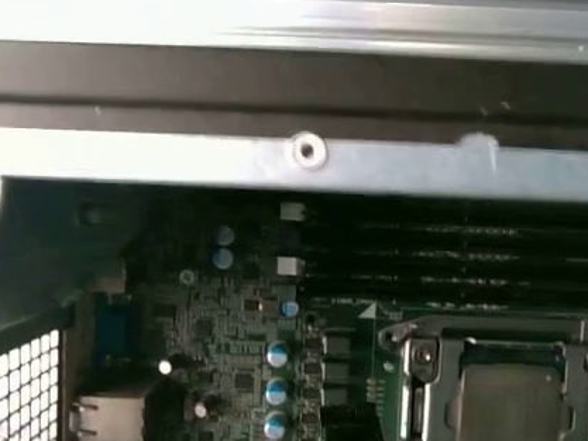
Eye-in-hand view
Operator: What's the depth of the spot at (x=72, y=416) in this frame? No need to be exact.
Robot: 20 cm from the camera.
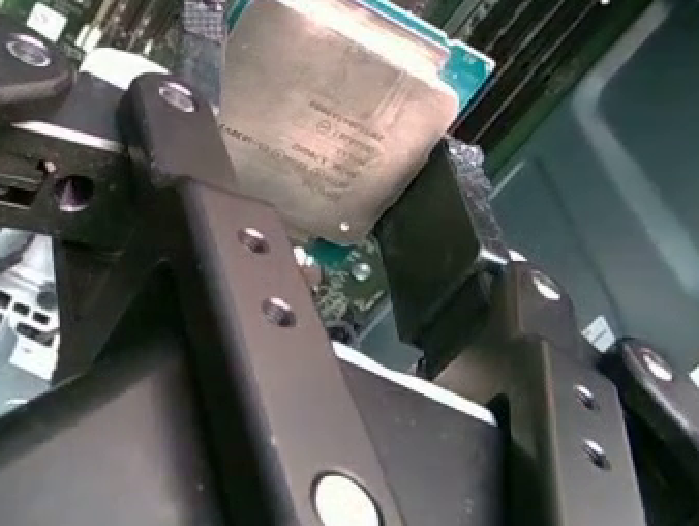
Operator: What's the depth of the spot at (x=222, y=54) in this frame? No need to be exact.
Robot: 12 cm from the camera.
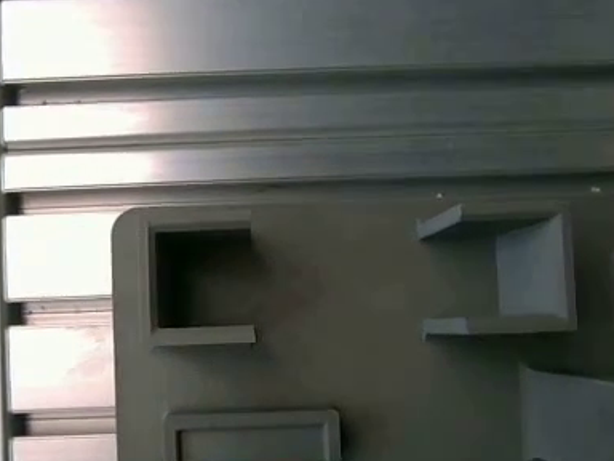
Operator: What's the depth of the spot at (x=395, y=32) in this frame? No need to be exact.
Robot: 25 cm from the camera.
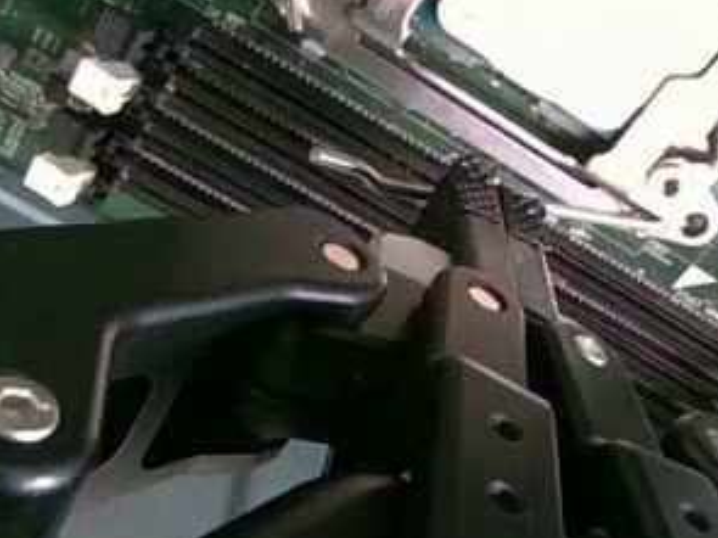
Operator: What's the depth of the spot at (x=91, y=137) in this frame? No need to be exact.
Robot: 16 cm from the camera.
